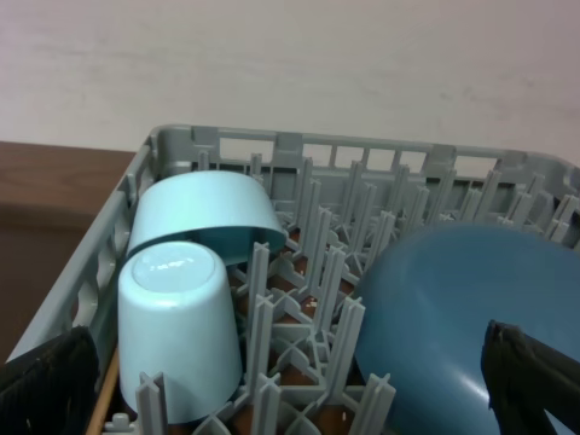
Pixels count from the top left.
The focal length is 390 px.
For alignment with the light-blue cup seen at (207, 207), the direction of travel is left.
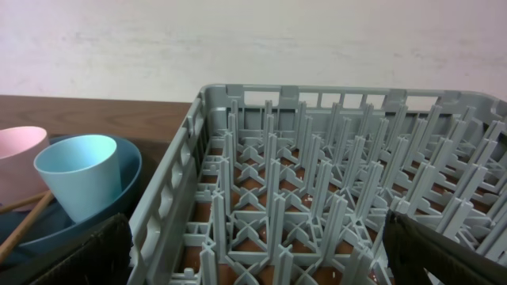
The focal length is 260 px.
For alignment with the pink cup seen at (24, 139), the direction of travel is left.
